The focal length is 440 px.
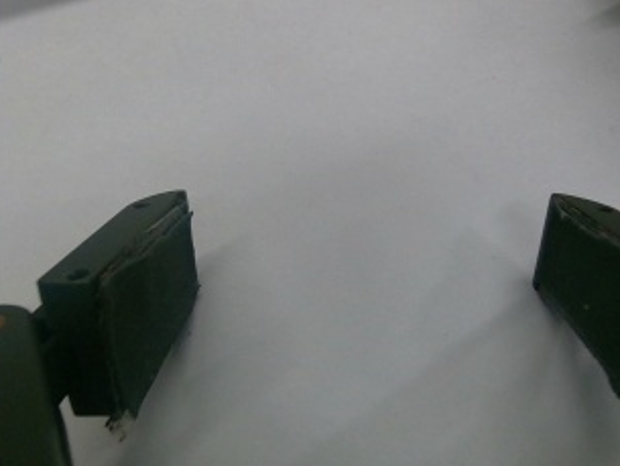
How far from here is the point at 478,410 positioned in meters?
0.087

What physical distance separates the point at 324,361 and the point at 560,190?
0.079m

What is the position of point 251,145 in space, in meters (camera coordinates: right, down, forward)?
(-0.017, -0.025, 0.129)

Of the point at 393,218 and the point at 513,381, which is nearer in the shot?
the point at 513,381

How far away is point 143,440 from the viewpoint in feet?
0.286

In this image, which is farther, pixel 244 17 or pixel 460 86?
pixel 244 17

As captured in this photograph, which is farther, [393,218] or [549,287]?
[393,218]

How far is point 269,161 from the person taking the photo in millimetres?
125

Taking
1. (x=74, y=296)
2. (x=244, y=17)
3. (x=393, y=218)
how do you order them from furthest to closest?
(x=244, y=17), (x=393, y=218), (x=74, y=296)

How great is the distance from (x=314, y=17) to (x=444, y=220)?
0.099 m

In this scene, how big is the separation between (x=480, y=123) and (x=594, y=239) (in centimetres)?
7.1

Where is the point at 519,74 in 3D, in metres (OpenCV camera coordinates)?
(0.071, -0.053, 0.143)

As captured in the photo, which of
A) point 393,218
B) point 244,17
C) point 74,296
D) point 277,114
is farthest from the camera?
point 244,17

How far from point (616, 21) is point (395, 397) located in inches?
6.59

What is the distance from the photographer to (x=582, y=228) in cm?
7.2

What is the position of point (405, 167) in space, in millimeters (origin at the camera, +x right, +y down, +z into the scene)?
(27, -18, 122)

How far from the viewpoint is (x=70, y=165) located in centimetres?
12.7

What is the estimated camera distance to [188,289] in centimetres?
9.6

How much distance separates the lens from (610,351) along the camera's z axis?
68 mm

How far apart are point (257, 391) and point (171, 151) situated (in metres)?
0.073

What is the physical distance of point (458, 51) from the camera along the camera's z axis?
0.151 metres

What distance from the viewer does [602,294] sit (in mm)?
69

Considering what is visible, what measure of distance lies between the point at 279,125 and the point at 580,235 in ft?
0.289
